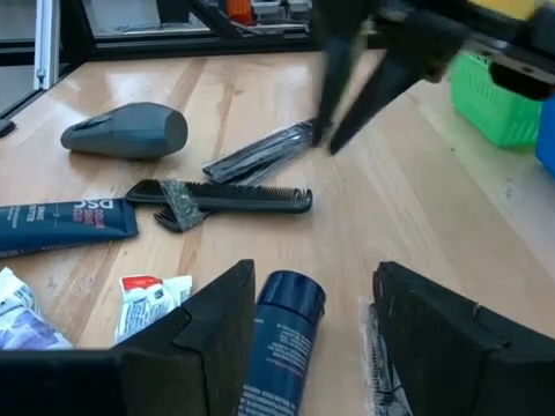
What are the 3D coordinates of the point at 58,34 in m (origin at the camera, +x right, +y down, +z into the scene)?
(-0.271, -0.215, 0.465)

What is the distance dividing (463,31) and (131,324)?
194 mm

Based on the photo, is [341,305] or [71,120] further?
[71,120]

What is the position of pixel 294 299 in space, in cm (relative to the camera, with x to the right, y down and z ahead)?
(0.7, 3.7, 15.2)

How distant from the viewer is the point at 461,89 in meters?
0.344

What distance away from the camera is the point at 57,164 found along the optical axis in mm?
303

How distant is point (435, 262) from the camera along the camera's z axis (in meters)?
0.204

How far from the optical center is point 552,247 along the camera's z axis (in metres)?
0.210

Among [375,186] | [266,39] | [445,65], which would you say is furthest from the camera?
[266,39]

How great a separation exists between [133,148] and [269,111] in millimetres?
147

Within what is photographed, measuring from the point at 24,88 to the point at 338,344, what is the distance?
488 mm

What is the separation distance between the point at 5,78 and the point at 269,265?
495mm

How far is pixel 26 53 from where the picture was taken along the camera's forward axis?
1.703 ft

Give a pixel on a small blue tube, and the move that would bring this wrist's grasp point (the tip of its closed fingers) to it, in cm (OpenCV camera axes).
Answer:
[281, 333], offset (-0.9, 2.8, 3.2)

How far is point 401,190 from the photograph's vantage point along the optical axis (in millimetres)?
259

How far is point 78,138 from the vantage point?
0.295 m

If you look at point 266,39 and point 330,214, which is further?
point 266,39

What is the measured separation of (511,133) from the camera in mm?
291
